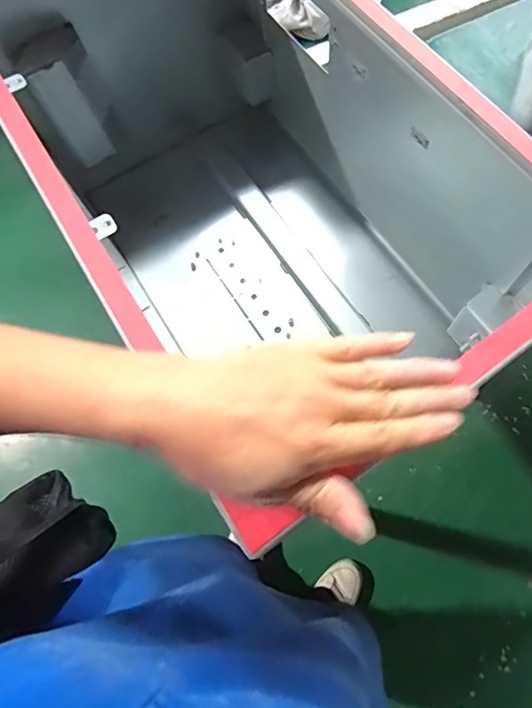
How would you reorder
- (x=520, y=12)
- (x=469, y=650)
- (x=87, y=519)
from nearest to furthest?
(x=87, y=519) → (x=520, y=12) → (x=469, y=650)

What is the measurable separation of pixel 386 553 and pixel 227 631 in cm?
99.7

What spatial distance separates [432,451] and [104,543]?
0.941 meters

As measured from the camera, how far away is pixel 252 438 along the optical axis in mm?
225

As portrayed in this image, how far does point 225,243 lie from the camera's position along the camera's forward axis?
668 mm

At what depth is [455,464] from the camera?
48.52 inches

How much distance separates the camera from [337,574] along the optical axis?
1175mm

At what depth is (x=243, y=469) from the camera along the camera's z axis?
0.223 meters

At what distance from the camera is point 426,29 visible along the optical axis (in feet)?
2.447

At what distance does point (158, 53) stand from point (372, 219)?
0.357 meters

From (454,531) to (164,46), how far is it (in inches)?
45.54

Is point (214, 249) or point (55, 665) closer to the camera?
point (55, 665)

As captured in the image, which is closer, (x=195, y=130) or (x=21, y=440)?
(x=195, y=130)

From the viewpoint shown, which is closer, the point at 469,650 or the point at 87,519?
the point at 87,519

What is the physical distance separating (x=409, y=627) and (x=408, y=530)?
8.55 inches

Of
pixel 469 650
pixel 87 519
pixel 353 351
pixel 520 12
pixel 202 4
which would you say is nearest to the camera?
pixel 353 351

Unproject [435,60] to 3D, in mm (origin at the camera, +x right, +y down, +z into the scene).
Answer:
(134, -231, 344)

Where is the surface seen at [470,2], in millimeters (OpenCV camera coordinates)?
(357, -614, 744)

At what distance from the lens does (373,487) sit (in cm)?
125.0

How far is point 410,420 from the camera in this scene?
0.240m

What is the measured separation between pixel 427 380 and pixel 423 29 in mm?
780

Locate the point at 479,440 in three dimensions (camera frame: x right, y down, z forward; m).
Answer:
(0.543, 0.210, 1.225)

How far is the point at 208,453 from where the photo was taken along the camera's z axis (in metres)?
0.225
